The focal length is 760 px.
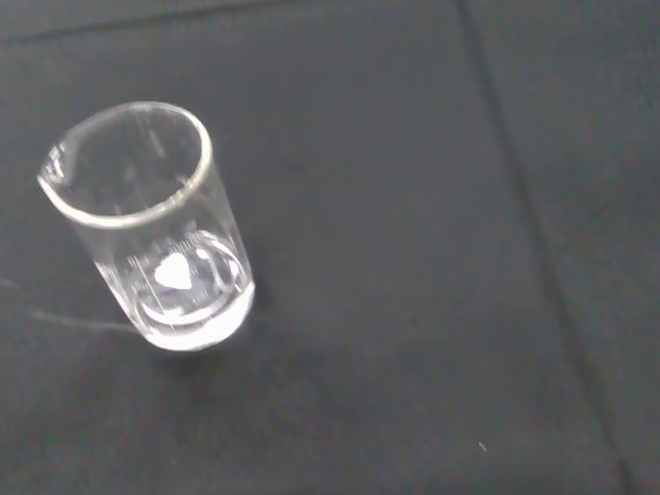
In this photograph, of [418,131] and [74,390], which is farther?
[418,131]

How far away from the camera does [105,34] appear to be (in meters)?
0.54

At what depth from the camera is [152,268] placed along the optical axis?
0.32 m

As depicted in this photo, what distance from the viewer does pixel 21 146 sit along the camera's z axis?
0.48m

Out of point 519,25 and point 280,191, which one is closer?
point 280,191

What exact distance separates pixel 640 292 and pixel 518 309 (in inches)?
2.18

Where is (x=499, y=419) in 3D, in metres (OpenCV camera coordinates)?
(0.072, 0.073, 0.324)

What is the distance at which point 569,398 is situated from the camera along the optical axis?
1.070ft

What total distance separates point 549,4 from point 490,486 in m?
0.33

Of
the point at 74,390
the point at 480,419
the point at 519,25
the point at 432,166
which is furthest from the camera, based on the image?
the point at 519,25

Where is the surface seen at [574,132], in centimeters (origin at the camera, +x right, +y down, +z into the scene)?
(13.4, -6.3, 42.3)

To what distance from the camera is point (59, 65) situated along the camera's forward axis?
1.720 feet

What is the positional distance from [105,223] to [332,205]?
0.14m

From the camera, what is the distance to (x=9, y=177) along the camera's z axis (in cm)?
45.9

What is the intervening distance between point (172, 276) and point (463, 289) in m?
0.14

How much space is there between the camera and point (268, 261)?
1.288ft

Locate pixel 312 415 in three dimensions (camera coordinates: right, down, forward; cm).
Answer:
(-0.8, 7.4, 33.5)

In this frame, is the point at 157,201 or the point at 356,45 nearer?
the point at 157,201

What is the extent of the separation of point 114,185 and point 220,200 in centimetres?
5.2

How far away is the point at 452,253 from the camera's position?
38.1 cm

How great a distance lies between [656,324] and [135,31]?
390mm

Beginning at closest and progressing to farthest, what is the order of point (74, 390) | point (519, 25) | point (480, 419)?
point (480, 419), point (74, 390), point (519, 25)

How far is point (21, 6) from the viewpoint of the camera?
577 mm
